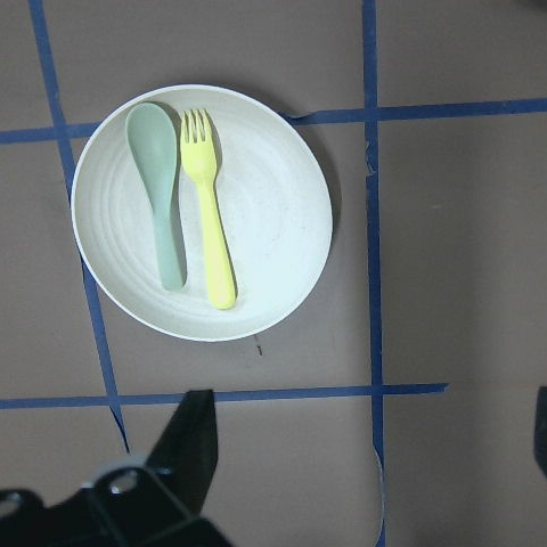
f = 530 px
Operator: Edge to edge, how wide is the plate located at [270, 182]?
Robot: ~19.7 centimetres.
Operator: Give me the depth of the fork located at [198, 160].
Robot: ~39.8 centimetres.
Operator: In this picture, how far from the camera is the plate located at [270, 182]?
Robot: ~41.7 centimetres.
